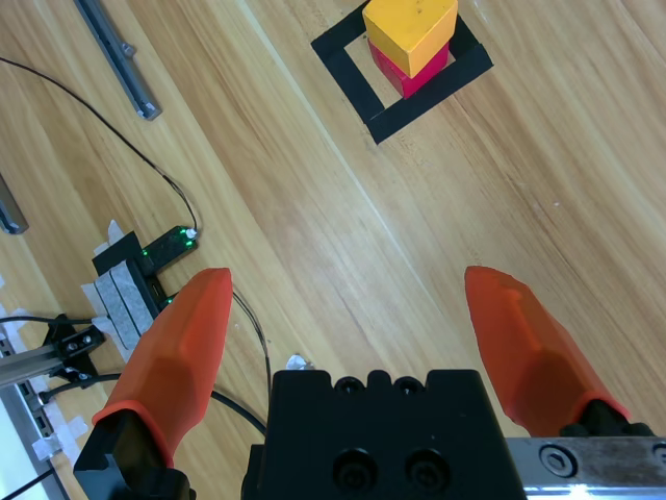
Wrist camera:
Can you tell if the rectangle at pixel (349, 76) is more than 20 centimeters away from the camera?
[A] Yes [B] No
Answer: [A] Yes
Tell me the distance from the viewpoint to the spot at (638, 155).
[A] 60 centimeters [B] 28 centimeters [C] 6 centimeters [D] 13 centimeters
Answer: [B] 28 centimeters
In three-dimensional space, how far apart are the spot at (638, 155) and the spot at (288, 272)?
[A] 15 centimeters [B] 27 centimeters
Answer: [B] 27 centimeters
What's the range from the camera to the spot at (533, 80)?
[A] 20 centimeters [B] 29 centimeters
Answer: [B] 29 centimeters
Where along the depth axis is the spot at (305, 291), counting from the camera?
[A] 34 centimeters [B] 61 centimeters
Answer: [A] 34 centimeters
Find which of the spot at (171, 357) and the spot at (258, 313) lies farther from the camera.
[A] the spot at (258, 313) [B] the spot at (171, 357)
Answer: [A] the spot at (258, 313)
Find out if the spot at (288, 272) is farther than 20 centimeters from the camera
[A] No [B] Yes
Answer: [B] Yes
